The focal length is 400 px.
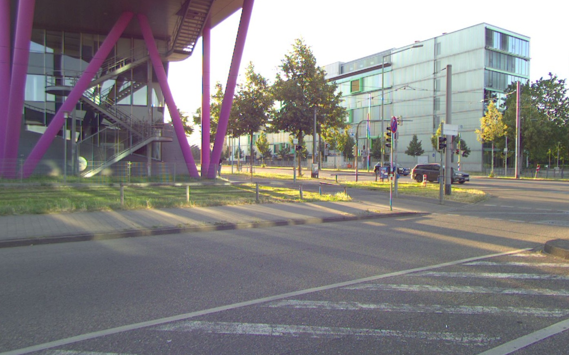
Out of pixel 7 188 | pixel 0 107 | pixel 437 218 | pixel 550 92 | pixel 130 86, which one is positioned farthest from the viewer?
pixel 550 92

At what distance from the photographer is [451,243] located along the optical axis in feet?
26.4

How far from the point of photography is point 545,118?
60787 mm

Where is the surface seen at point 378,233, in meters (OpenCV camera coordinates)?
(2.13, 1.22, 9.18)

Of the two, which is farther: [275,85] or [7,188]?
[275,85]

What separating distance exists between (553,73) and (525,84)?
6183mm

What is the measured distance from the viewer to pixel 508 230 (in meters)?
9.78

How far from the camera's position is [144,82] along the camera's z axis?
34.9m

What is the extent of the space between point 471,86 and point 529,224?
238 ft

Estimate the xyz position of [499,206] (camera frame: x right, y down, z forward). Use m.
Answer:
(8.25, 1.07, 15.64)

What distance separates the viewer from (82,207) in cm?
1148

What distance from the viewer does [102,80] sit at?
35.5 m

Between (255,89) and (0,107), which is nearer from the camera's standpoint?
(0,107)

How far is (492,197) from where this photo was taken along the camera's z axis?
752 inches

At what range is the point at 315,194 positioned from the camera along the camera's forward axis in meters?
18.7

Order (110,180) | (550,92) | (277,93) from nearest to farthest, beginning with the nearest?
(110,180) < (277,93) < (550,92)

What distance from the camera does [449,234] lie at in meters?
9.12

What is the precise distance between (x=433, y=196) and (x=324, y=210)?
349 inches

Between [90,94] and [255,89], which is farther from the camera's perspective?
[255,89]

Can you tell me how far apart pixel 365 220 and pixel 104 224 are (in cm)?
674

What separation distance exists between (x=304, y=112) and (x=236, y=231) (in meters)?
28.8

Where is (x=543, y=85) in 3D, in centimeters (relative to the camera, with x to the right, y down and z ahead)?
(4431, -1525, 6937)

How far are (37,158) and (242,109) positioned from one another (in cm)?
2273
